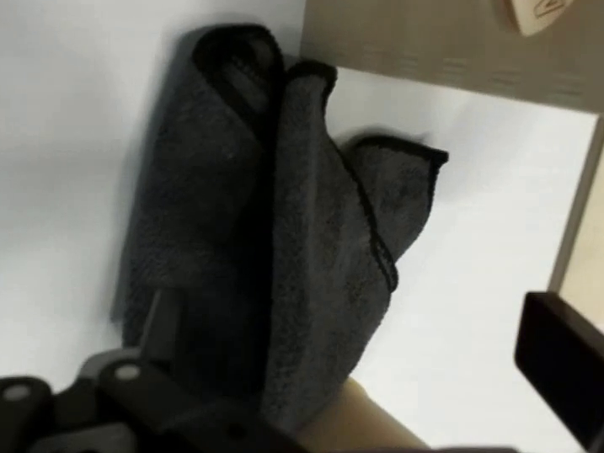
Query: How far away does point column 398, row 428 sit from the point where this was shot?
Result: ~0.241 m.
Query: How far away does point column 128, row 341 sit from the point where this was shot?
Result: ~0.244 m.
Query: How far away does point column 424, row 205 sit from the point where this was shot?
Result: ~0.312 m.
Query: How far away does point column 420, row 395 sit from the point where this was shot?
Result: ~0.406 m.
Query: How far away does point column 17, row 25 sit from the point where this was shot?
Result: ~0.192 m.
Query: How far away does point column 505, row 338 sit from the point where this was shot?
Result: ~0.442 m.
